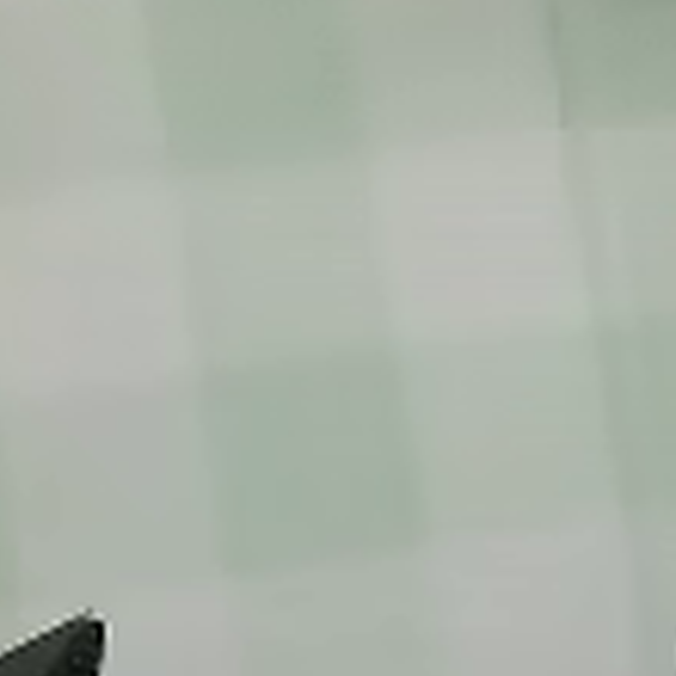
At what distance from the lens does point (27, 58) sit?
291 millimetres

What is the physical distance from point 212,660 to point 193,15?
0.125 metres

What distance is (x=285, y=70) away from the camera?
0.293m

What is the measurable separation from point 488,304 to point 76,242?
8.0 centimetres

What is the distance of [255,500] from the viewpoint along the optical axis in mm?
283

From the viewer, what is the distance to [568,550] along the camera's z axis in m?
0.285

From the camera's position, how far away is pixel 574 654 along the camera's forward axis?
0.283 meters

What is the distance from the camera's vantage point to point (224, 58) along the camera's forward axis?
29.3 cm

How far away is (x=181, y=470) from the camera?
28.3 centimetres

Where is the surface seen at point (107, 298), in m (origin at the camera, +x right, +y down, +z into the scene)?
(-0.044, -0.007, 0.286)

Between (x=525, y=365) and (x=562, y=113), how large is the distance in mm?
51

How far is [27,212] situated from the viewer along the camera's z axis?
28.7cm

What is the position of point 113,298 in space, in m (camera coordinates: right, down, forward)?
(-0.043, -0.007, 0.286)

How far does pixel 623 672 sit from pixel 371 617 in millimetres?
51

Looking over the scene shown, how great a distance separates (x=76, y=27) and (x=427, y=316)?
87mm

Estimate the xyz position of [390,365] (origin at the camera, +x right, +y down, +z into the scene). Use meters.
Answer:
(0.010, 0.005, 0.288)

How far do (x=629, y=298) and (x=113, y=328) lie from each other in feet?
0.332

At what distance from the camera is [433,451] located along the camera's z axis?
286 mm
